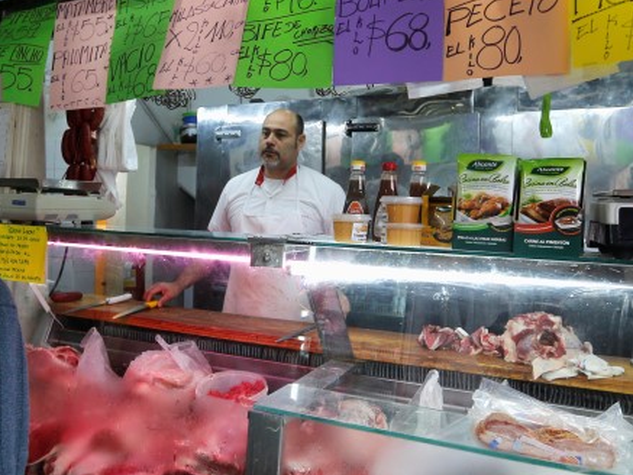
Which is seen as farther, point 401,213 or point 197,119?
point 197,119

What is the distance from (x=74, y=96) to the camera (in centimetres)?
240

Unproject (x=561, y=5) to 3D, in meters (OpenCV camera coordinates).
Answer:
(0.64, -0.61, 1.73)

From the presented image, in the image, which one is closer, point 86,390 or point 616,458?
point 616,458

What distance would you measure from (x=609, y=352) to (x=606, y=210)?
3.44 ft

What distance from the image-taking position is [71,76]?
2427mm

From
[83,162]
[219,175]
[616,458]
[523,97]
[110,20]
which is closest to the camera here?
[616,458]

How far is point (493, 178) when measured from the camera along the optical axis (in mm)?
1769

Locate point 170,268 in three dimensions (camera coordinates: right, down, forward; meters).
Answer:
(-0.68, 0.14, 2.89)

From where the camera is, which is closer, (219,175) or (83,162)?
(83,162)

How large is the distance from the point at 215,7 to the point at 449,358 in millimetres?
1513

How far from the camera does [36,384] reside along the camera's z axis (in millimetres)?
2395

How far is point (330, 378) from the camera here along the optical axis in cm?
208

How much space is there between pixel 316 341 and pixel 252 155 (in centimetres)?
408

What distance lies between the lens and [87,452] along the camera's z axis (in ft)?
7.14

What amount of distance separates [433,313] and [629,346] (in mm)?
738

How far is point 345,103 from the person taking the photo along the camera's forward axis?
5995mm

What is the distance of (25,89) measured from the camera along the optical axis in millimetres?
2478

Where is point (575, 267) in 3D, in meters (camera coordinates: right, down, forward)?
(0.63, 0.07, 1.60)

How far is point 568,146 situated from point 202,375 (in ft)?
13.7

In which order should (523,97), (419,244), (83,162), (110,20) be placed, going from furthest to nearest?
1. (523,97)
2. (83,162)
3. (110,20)
4. (419,244)

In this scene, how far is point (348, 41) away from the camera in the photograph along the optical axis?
6.41 ft

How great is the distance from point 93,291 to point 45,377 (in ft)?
2.37
